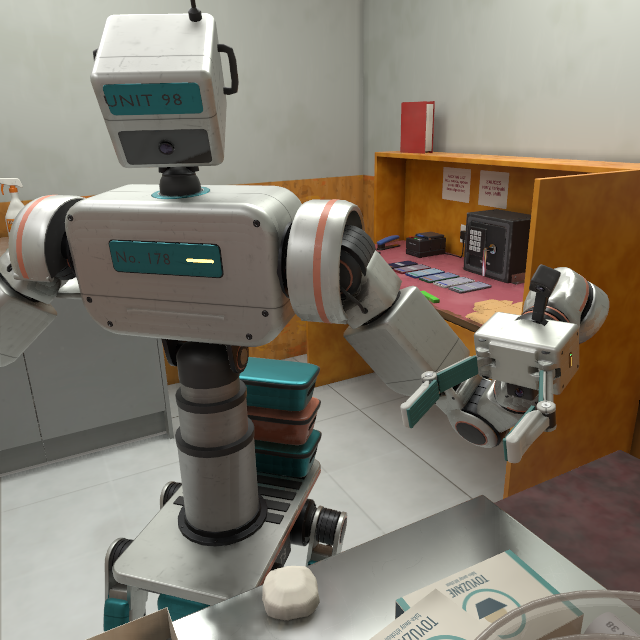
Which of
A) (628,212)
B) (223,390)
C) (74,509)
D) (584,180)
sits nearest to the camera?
(223,390)

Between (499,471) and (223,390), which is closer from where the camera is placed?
(223,390)

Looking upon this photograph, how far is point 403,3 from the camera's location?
9.164 feet

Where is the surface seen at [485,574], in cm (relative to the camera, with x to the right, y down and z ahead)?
(19.8, 30.5, 67.9)

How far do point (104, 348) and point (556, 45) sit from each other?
2117 mm

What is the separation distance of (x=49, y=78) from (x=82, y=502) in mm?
1818

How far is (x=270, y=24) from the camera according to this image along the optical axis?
9.453 feet

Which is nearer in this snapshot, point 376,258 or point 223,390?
point 376,258

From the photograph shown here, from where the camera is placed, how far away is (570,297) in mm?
667

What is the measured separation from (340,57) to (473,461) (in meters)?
2.220

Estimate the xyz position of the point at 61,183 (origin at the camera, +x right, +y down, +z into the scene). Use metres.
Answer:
(-1.203, -0.635, 2.641)

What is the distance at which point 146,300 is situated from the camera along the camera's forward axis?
1.006 meters

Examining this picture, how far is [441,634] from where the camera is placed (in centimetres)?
50.2

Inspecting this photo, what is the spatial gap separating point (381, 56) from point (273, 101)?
2.052 ft

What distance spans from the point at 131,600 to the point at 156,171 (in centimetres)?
212.6

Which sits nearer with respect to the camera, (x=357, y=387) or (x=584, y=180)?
(x=584, y=180)

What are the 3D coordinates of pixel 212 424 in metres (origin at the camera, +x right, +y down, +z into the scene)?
(-0.210, 0.204, 1.108)

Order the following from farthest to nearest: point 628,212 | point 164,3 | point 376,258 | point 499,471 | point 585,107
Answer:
point 164,3
point 499,471
point 585,107
point 628,212
point 376,258

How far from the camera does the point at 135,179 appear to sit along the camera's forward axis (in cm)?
278.8

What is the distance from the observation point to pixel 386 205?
2986 mm

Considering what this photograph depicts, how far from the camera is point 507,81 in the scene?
2.313m

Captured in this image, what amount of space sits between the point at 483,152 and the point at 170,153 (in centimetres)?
192.9

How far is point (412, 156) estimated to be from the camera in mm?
2619
